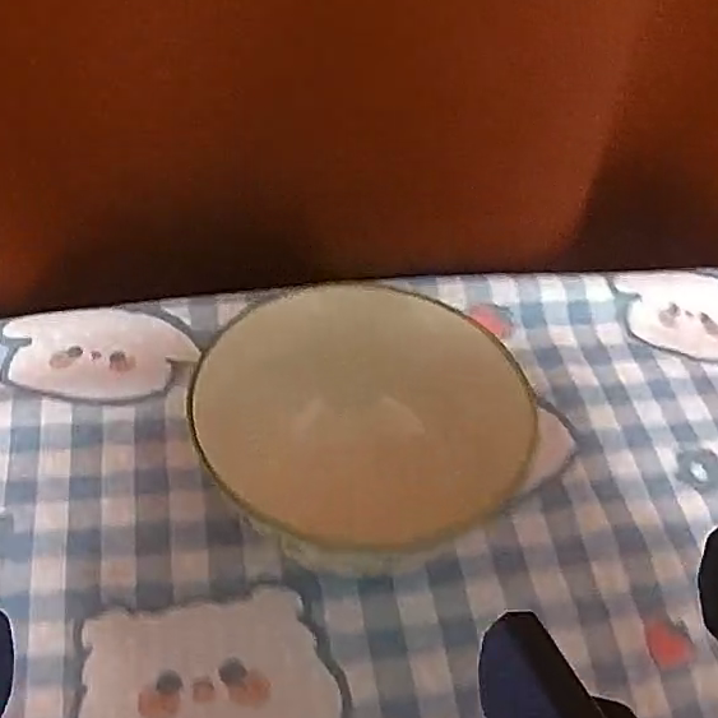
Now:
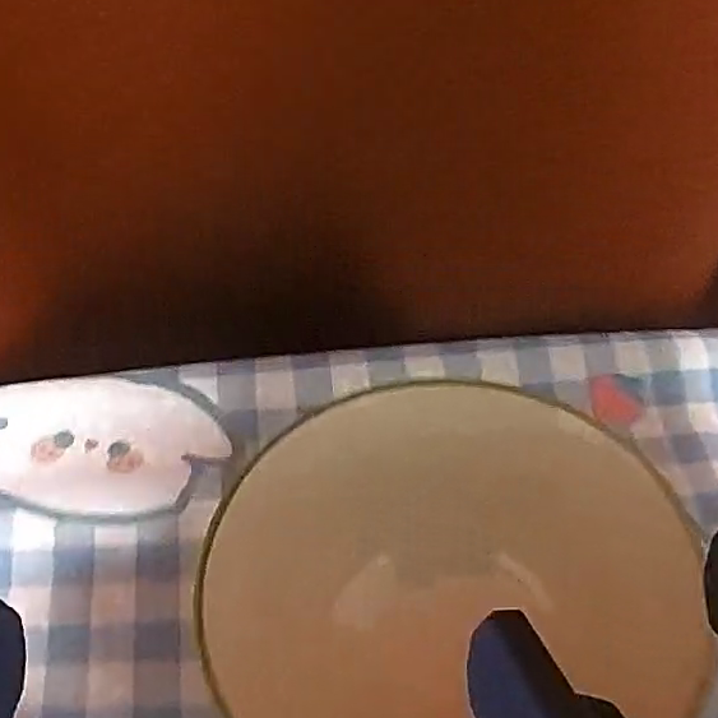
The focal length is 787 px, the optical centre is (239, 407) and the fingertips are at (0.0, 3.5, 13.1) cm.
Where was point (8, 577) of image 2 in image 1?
[37, 444]
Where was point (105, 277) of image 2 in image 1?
[110, 223]
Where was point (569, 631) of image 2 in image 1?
[441, 457]
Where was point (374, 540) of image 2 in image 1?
[307, 390]
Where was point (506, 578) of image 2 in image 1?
[396, 413]
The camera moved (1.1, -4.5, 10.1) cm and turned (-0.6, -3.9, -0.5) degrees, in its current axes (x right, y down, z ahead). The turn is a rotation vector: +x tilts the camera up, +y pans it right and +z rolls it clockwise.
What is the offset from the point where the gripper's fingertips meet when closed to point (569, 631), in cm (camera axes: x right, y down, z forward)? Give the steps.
In image 1: (441, 457)
Lens distortion: too large to triangulate
Estimated depth ≈ 19.3 cm
Right of the camera ≈ 8.9 cm
Down from the camera ≈ 6.0 cm
From the fingertips = (right, down, depth) - fingertips = (8.9, 6.0, 19.3) - (0.0, 3.5, 13.1) = (8.9, 2.5, 6.2) cm
If I closed now, would that point be between the fingertips? no
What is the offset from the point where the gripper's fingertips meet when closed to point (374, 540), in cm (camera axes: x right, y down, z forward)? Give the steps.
In image 1: (307, 390)
Lens distortion: small
Without the rotation = (307, 390) rotated by (0.6, 3.9, 0.5) degrees = (362, 382)
Parallax in y = 382 - 540 = -158 px
Pixels from centre = 382 - 407 = -25 px
Depth = (focal length × move down - pixels from centre × move ahead) / parallax = (787 × (-4.5) - (-25) × 10.1) / (-158) = (-3541.5 - (-252.5)) / (-158) = -3289 / (-158) = 20.8 cm
Right of the camera = (x - centre x) × depth / focal length = (374 - 239) × 20.8 / 787 = 3.6 cm
Down from the camera = (y - centre y) × depth / focal length = (540 - 407) × 20.8 / 787 = 3.5 cm
From the fingertips = (right, down, depth) - fingertips = (3.6, 3.5, 20.8) - (0.0, 3.5, 13.1) = (3.6, 0.0, 7.7) cm
If I closed now, would that point be between the fingertips? no
